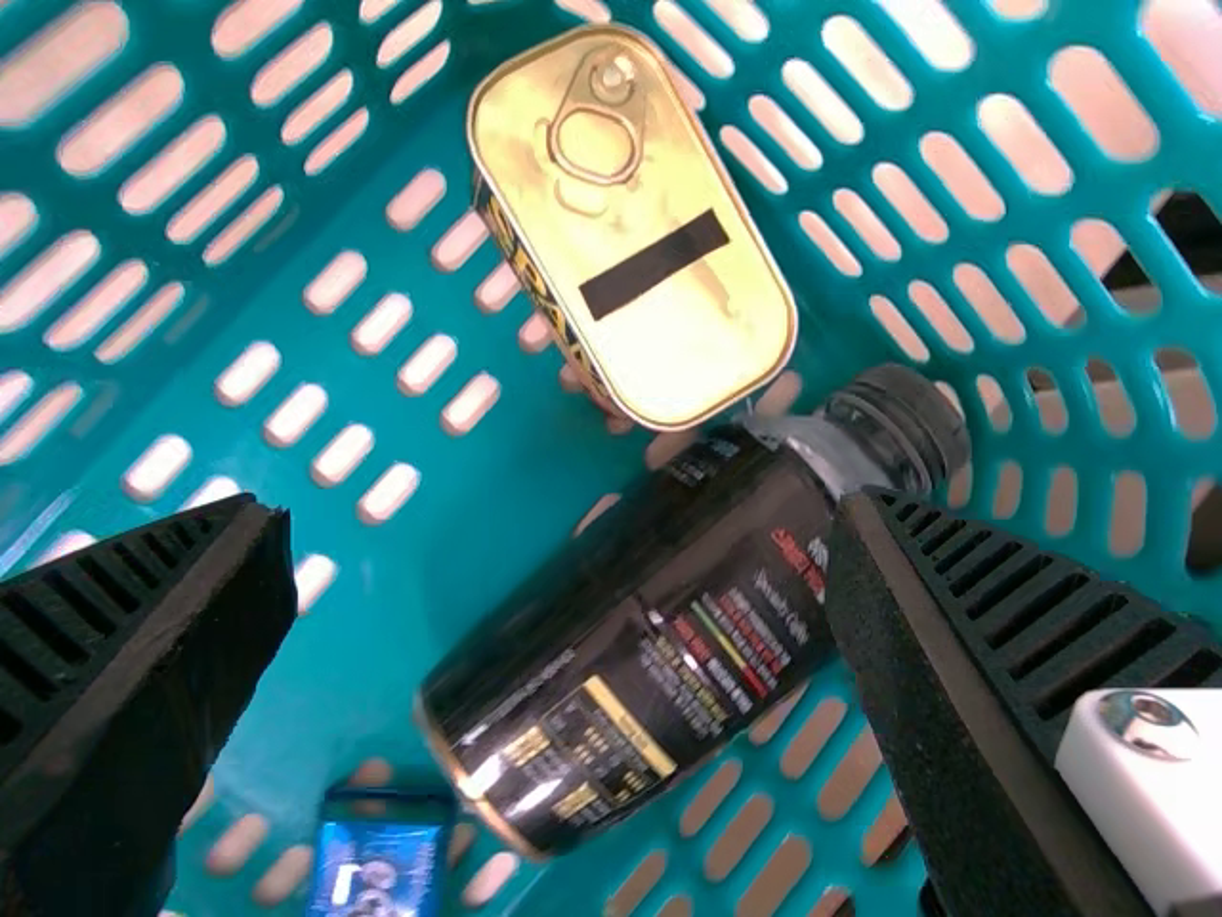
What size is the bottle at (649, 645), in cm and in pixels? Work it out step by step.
Actual size ≈ 16.3 cm
Edge pixels: (470, 805), (932, 393)
Size in pixels = sqrt((932 - 470)^2 + (805 - 393)^2) = 619 px
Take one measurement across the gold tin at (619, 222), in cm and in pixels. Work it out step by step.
Actual size ≈ 10.2 cm
Edge pixels: (525, 52), (724, 410)
Size in pixels = sqrt((724 - 525)^2 + (410 - 52)^2) = 410 px
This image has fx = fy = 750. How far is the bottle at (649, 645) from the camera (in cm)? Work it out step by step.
Distance from the camera = focal length * actual size / size in pixels = 750 * 16.3 / 619 = 19.7 cm
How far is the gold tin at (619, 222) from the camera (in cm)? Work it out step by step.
Distance from the camera = focal length * actual size / size in pixels = 750 * 10.2 / 410 = 18.7 cm
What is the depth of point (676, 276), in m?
0.195
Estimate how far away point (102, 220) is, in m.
0.142
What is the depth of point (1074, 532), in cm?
19.2
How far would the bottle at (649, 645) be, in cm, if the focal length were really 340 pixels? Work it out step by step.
Distance from the camera = focal length * actual size / size in pixels = 340 * 16.3 / 619 = 9.0 cm
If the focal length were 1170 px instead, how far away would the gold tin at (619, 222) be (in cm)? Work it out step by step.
Distance from the camera = focal length * actual size / size in pixels = 1170 * 10.2 / 410 = 29.1 cm
